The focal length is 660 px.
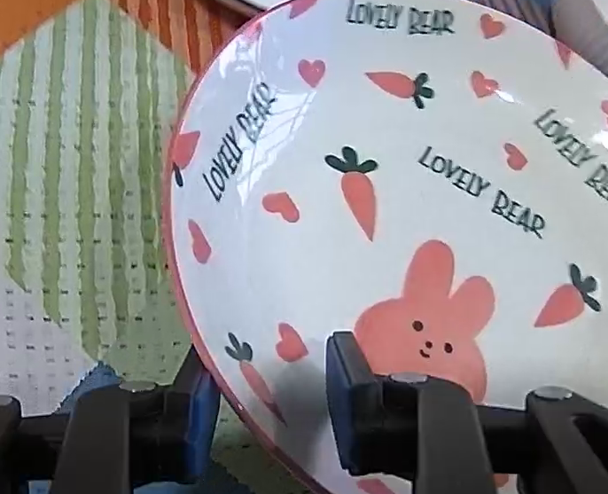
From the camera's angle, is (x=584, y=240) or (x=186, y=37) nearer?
(x=584, y=240)

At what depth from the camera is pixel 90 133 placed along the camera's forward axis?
0.260m

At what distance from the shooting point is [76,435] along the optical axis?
3.37 inches

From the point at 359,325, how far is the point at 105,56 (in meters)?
0.175

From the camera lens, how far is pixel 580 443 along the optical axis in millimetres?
81

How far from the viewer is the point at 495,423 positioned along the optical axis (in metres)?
0.098

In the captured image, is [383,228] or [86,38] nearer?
[383,228]

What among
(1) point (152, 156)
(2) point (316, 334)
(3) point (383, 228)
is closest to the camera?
(2) point (316, 334)

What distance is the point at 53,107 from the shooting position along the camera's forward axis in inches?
10.15

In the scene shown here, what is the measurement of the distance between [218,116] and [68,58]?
12.9 centimetres

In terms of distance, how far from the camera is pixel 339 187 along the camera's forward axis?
7.88 inches

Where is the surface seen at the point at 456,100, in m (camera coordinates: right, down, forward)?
(0.055, -0.051, 0.227)

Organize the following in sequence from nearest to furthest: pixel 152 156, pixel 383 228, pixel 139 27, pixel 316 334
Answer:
pixel 316 334, pixel 383 228, pixel 152 156, pixel 139 27

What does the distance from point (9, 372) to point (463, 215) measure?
0.163 m

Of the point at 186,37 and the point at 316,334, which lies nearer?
the point at 316,334

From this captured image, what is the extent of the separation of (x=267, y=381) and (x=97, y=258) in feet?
0.375

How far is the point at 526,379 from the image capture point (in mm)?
191

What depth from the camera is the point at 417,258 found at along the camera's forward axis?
0.202 metres

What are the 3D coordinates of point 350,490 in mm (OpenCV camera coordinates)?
(10, 53, 137)

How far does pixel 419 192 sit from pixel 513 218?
0.036 m

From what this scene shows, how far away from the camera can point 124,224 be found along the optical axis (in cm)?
25.0

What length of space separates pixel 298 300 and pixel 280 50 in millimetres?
77

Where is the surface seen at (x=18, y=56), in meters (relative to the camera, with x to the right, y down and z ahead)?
(-0.124, -0.082, 0.260)
